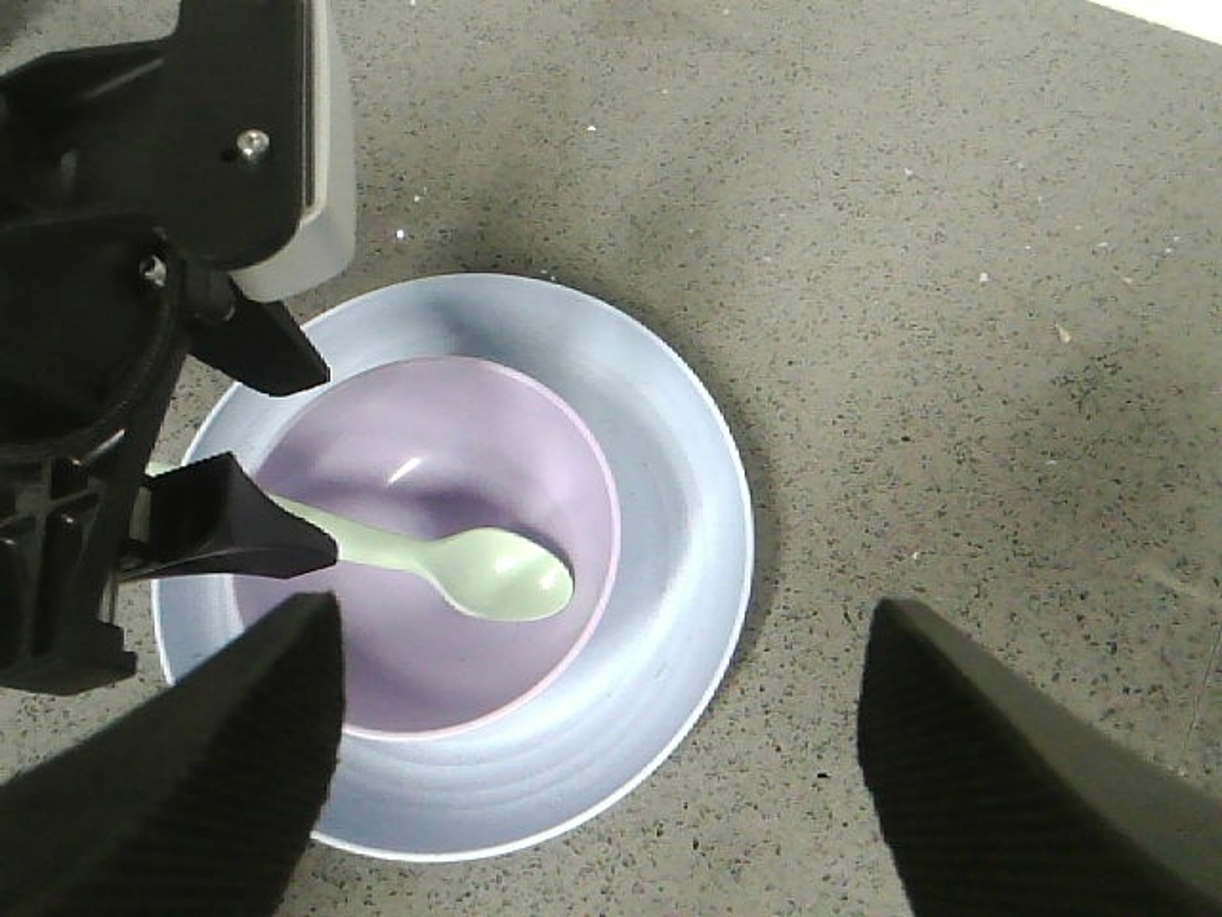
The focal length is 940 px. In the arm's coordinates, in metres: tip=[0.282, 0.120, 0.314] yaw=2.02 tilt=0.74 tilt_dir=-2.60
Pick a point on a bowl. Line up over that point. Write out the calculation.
Bowl: at (430, 447)
Spot straight below the gripper: (648, 748)
Offset right in the picture ≈ -0.085 m
Offset up in the picture ≈ 0.111 m
Picture right, in the arm's axes = (cos(yaw), sin(yaw)) = (cos(2.02), sin(2.02)) = (-0.434, 0.901)
Picture up, in the arm's axes = (-sin(yaw), cos(yaw)) = (-0.901, -0.434)
Move = offset right × picture right + offset up × picture up = -0.085 × (-0.434, 0.901) + 0.111 × (-0.901, -0.434) = (-0.063, -0.125) m
Goal = tip + move = (0.282, 0.120) + (-0.063, -0.125) = (0.219, -0.005) m
Distance to move = √((-0.063)² + (-0.125)²) = 0.140 m
Lined up before moving (within 0.02 m)? 0.140 ≥ 0.02, so no
